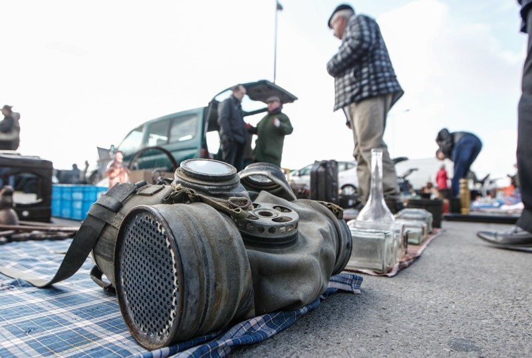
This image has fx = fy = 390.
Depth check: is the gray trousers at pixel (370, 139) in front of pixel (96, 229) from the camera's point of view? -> No.
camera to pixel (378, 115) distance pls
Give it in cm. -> 291.6cm.
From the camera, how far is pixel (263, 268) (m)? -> 1.207m.
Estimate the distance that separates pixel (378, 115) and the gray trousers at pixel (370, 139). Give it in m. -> 0.191m.
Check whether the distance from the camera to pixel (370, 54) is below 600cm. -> Yes.
